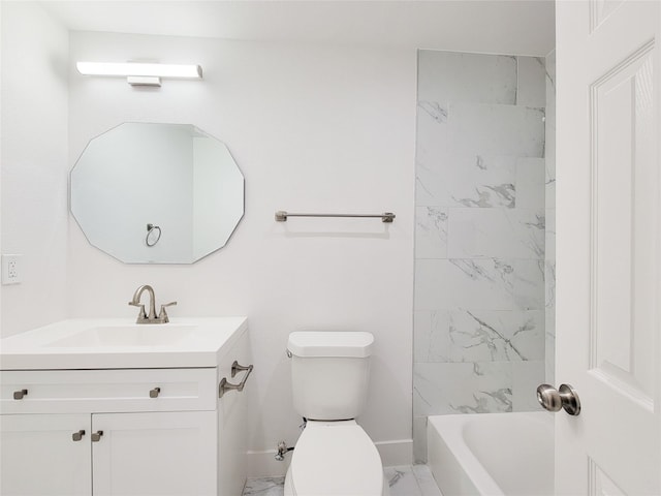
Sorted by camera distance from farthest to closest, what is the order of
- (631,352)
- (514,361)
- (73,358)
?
(514,361), (73,358), (631,352)

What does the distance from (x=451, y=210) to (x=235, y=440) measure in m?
1.57

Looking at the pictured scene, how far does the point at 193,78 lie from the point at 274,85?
0.40 metres

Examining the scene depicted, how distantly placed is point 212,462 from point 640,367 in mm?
1257

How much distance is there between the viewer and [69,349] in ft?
3.86

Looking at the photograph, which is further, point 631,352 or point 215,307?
point 215,307

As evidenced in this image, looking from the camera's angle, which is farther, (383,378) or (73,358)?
(383,378)

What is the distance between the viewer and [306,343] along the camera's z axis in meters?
1.55

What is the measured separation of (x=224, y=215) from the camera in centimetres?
174

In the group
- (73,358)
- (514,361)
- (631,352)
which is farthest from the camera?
(514,361)

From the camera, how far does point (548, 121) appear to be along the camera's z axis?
1876 millimetres

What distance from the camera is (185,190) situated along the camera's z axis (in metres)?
1.73

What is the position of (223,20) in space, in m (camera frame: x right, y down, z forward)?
(-0.51, -1.09, 1.59)

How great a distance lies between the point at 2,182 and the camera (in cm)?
133

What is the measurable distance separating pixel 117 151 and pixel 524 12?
2.08m

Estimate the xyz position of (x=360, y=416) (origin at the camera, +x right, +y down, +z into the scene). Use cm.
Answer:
(16, 91, 180)

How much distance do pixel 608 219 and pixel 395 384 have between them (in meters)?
1.46

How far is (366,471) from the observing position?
115 cm

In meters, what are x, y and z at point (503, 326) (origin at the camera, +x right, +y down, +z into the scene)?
(0.97, 0.44, 1.86)

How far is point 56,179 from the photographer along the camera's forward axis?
1.62 m

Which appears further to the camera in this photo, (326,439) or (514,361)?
(514,361)

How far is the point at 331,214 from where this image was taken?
1766 millimetres

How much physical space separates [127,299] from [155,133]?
0.86 m
